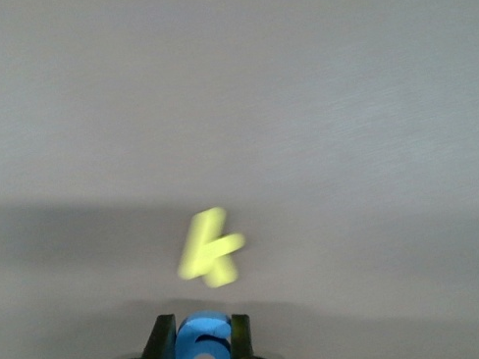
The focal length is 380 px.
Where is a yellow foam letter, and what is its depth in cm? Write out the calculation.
Position in the image: (211, 246)
Edge pixels: (205, 283), (223, 209)
Apparent size = √((223 − 205)² + (283 − 209)²) = 76 px
Real size ≈ 3.7 cm
Depth = focal length × real size / apparent size = 380 × 3.7 / 76 = 18.5 cm
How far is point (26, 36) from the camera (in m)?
0.185
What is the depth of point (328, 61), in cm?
18.3
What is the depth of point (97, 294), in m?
0.189
